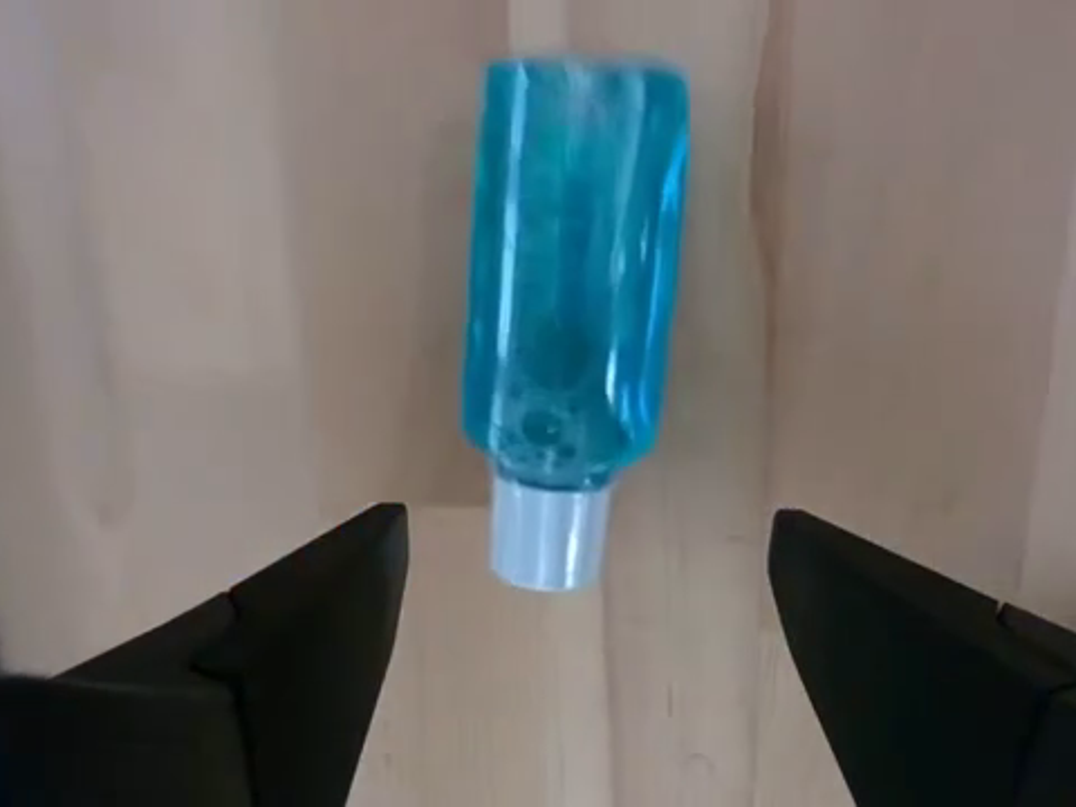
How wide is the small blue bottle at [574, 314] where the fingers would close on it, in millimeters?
34 millimeters
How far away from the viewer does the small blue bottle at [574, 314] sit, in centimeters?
11.5 centimeters
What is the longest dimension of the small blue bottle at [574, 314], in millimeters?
90 millimeters
